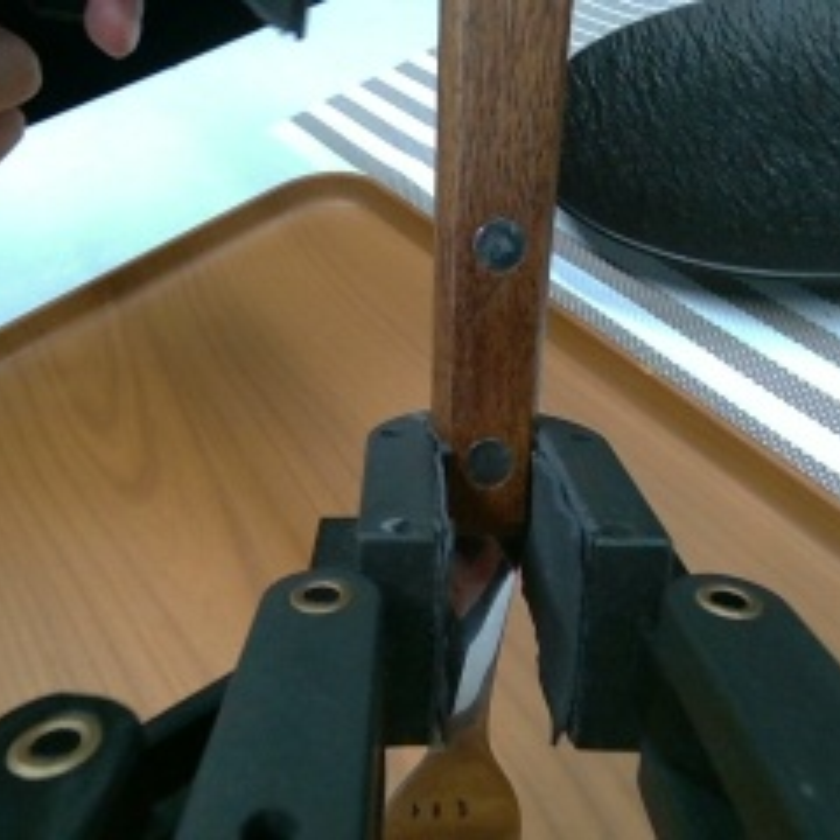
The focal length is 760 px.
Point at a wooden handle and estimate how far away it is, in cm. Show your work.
Location: (502, 43)
Opposite edges: (436, 262), (548, 269)
Apparent size = √((548 − 436)² + (269 − 262)²) = 112 px
Actual size ≈ 1.2 cm
Distance from the camera = focal length × actual size ÷ apparent size = 760 × 1.2 ÷ 112 = 8.1 cm
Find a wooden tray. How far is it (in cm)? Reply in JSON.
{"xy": [15, 537], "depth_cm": 24.2}
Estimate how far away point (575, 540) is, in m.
0.075
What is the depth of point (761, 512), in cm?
19.9
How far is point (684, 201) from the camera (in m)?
0.282
